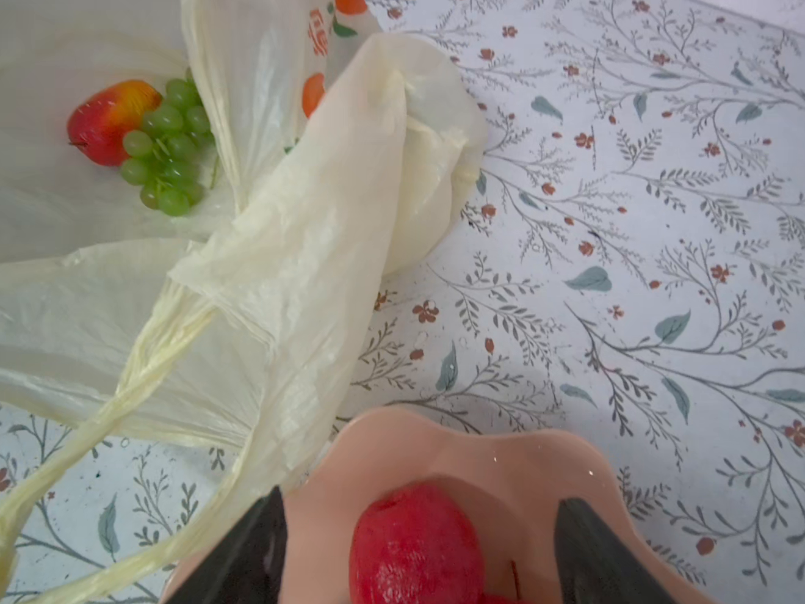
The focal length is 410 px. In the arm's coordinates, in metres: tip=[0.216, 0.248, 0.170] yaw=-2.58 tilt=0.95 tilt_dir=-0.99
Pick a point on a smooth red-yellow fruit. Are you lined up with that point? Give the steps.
Smooth red-yellow fruit: at (113, 118)
Where the gripper would land if lowered straight down: (428, 523)
Error right in the picture ≈ -0.231 m
Error up in the picture ≈ 0.243 m
Picture right, in the arm's axes = (cos(yaw), sin(yaw)) = (cos(-2.58), sin(-2.58)) = (-0.846, -0.533)
Picture up, in the arm's axes = (-sin(yaw), cos(yaw)) = (0.533, -0.846)
Move = error right × picture right + error up × picture up = -0.231 × (-0.846, -0.533) + 0.243 × (0.533, -0.846) = (0.325, -0.082) m
Goal = tip + move = (0.216, 0.248) + (0.325, -0.082) = (0.541, 0.166) m
Length of the move = √(0.325² + (-0.082)²) = 0.335 m
Lined up (within 0.02 m)? 0.335 ≥ 0.02, so no
